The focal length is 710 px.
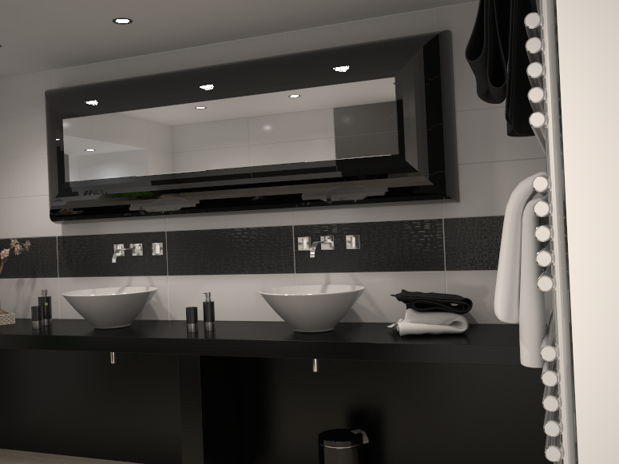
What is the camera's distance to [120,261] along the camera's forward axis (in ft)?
14.8

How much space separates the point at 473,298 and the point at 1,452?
3184mm

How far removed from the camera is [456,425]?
3614mm

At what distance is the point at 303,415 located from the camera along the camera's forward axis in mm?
3899

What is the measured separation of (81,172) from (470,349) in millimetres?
2570

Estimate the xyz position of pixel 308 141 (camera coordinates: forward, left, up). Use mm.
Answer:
(3780, 5, 482)

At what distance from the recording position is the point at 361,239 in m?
3.96

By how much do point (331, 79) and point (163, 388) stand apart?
206 cm

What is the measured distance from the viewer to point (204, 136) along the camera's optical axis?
13.1 ft

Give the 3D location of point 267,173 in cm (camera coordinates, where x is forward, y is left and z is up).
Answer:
(387, 23, 32)

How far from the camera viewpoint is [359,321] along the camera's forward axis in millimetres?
3975

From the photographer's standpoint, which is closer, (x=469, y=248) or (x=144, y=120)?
(x=469, y=248)

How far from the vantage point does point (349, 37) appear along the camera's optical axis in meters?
3.96

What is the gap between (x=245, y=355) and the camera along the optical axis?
3490mm

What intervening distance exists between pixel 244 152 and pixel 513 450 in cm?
206

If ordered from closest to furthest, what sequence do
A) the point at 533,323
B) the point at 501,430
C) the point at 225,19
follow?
1. the point at 533,323
2. the point at 501,430
3. the point at 225,19

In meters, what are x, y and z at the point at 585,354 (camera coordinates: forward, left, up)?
(0.74, -0.28, -0.13)

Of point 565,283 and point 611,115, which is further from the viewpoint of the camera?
point 565,283

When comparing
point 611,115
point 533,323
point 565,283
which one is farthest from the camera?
point 533,323

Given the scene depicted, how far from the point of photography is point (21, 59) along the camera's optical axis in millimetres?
4369

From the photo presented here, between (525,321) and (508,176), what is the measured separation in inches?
107

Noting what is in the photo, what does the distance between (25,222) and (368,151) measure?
2.55m

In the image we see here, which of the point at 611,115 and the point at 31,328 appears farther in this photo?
the point at 31,328
